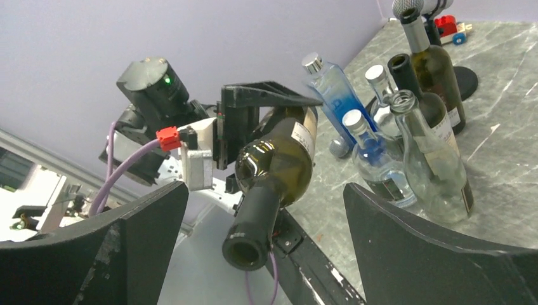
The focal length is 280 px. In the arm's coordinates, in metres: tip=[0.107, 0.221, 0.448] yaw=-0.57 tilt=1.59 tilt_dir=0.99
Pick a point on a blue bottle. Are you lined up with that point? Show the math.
Blue bottle: at (327, 81)
Going straight down, the gripper lands: below the picture
Offset right in the picture ≈ -0.014 m
Offset up in the picture ≈ 0.335 m
Picture right, in the arm's axes = (cos(yaw), sin(yaw)) = (cos(-0.57), sin(-0.57)) = (0.842, -0.540)
Picture up, in the arm's axes = (-sin(yaw), cos(yaw)) = (0.540, 0.842)
Move = offset right × picture right + offset up × picture up = -0.014 × (0.842, -0.540) + 0.335 × (0.540, 0.842) = (0.169, 0.290) m
New position = tip + move = (0.107, 0.221) + (0.169, 0.290) = (0.276, 0.511) m
Length of the move = √(0.169² + 0.290²) = 0.336 m
Lined up (within 0.02 m)? 0.336 ≥ 0.02, so no
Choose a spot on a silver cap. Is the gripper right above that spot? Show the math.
Silver cap: at (313, 61)
Going straight down, the gripper lands: below the picture
Offset right in the picture ≈ -0.018 m
Offset up in the picture ≈ 0.343 m
Picture right, in the arm's axes = (cos(yaw), sin(yaw)) = (cos(-0.57), sin(-0.57)) = (0.842, -0.540)
Picture up, in the arm's axes = (-sin(yaw), cos(yaw)) = (0.540, 0.842)
Move = offset right × picture right + offset up × picture up = -0.018 × (0.842, -0.540) + 0.343 × (0.540, 0.842) = (0.170, 0.299) m
New position = tip + move = (0.107, 0.221) + (0.170, 0.299) = (0.277, 0.520) m
Length of the move = √(0.170² + 0.299²) = 0.344 m
Lined up (within 0.02 m)? 0.344 ≥ 0.02, so no
